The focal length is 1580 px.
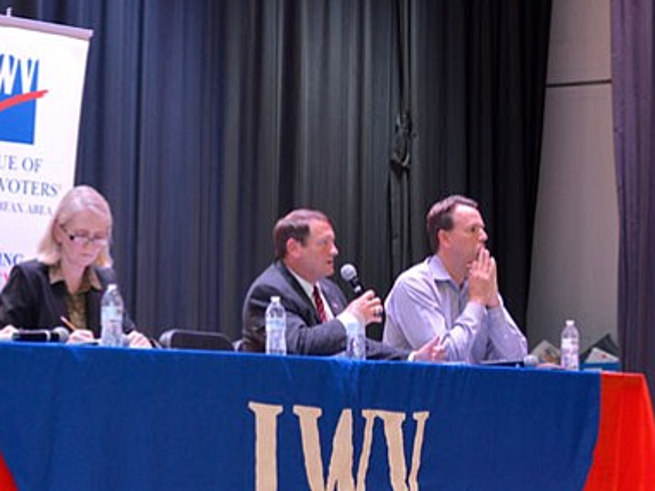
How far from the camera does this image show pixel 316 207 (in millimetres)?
7904

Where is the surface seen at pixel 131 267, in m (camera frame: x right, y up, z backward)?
(-0.88, -0.10, -7.17)

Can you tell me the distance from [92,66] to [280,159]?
3.81 ft

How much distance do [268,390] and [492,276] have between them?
138 cm

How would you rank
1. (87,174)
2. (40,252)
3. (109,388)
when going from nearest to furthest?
(109,388) < (40,252) < (87,174)

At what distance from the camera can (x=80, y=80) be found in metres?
6.33

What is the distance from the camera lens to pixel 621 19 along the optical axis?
761 centimetres

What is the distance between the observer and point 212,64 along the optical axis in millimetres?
7565

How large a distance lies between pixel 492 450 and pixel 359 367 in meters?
0.60

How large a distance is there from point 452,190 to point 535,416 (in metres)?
3.91

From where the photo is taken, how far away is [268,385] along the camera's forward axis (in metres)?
3.93

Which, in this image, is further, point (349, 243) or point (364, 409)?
point (349, 243)

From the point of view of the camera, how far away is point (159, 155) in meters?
7.31

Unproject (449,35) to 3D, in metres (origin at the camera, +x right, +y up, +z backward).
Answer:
(0.66, 1.14, -8.56)

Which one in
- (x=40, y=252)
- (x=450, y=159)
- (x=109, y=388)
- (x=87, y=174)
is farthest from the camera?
(x=450, y=159)

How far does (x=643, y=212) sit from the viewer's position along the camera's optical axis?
747 centimetres

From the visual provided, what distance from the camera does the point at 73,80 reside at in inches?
248

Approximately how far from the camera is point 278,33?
784 centimetres

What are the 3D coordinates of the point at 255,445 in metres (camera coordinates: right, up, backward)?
(-0.18, -0.49, -3.90)

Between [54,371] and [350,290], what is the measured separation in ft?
15.1

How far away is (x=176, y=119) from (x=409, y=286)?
2608 millimetres

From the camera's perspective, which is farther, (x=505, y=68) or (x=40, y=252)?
(x=505, y=68)
